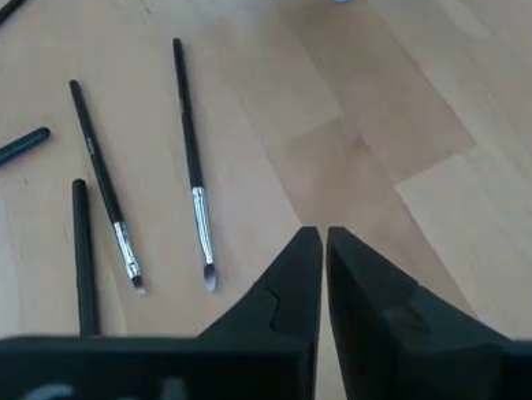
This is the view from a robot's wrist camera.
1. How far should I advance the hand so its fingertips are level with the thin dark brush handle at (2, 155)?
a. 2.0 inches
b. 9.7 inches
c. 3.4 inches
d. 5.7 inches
d.
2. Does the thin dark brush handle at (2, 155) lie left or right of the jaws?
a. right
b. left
b.
